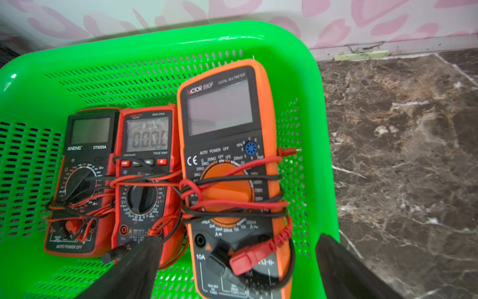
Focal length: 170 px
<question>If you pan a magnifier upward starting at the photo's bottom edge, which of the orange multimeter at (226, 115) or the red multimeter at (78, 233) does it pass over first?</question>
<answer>the red multimeter</answer>
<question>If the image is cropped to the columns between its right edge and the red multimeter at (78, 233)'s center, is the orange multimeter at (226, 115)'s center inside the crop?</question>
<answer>yes</answer>
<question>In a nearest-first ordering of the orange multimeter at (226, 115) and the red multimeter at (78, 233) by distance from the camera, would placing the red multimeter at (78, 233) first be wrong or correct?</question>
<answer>wrong</answer>
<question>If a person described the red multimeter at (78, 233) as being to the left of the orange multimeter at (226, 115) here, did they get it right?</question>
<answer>yes</answer>
